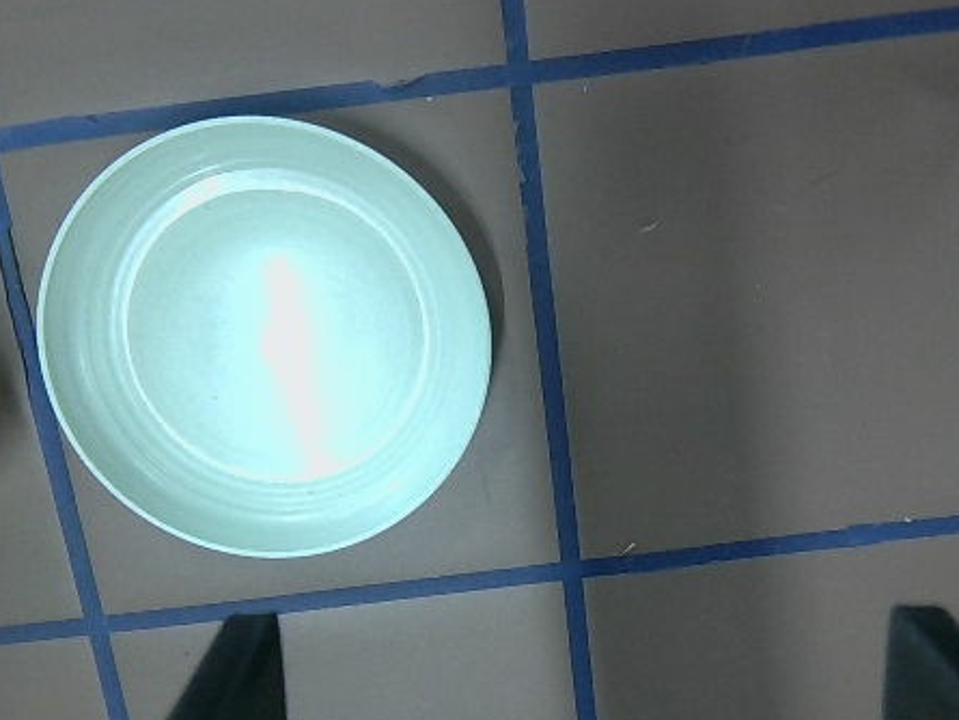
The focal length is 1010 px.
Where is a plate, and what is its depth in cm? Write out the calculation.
Pixel: (266, 311)
Edges: (48, 265), (480, 409)
Size in pixels = sqrt((480 - 48)**2 + (409 - 265)**2) = 455 px
Physical size ~ 19.6 cm
Depth = focal length * physical size / size in pixels = 1010 * 19.6 / 455 = 43.5 cm
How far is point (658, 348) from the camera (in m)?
0.47
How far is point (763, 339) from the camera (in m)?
0.47
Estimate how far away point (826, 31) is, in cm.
43.5
